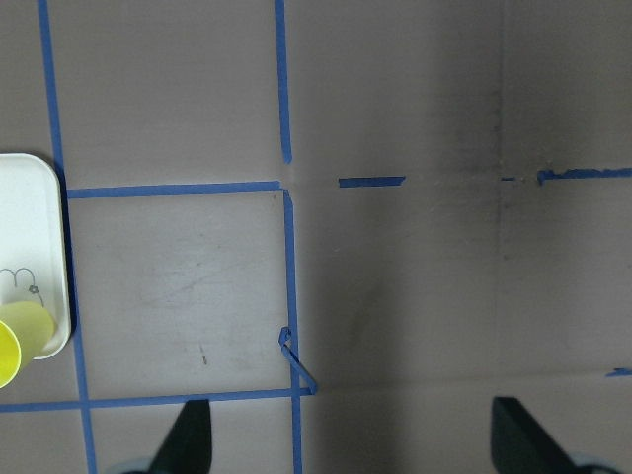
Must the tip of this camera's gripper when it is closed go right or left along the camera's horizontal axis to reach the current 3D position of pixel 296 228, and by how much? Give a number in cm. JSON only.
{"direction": "left", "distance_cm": 3.8}

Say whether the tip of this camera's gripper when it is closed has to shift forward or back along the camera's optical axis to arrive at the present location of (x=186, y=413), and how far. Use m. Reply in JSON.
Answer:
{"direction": "back", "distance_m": 0.028}

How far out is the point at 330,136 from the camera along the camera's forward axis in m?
0.492

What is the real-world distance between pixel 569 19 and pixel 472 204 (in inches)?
8.75

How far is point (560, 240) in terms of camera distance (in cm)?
52.2

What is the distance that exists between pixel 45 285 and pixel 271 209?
0.845 feet

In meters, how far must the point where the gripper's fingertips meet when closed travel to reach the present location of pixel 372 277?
0.359

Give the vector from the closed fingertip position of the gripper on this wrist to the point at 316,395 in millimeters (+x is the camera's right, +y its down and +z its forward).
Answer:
(-16, 127, 371)

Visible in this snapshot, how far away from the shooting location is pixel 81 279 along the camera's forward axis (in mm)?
499

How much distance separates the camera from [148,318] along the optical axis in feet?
1.670

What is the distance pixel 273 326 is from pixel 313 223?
0.126 metres

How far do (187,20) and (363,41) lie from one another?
0.603 feet

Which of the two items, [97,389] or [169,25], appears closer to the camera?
[169,25]

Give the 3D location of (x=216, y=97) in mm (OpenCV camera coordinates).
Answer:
(-109, -147, 481)

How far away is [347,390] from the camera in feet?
1.749

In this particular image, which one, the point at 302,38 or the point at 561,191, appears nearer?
the point at 302,38

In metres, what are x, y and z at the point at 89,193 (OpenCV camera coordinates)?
(-0.246, -0.047, 0.487)

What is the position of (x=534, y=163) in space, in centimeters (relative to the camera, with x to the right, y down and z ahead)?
(23.9, -8.2, 50.8)

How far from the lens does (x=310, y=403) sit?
0.533 m

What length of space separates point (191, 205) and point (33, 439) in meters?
0.328

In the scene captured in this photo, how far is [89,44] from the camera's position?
467mm

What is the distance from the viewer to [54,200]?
48.1 centimetres

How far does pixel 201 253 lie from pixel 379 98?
10.07 inches

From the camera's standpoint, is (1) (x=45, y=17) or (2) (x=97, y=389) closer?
(1) (x=45, y=17)

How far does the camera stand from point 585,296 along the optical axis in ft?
1.750
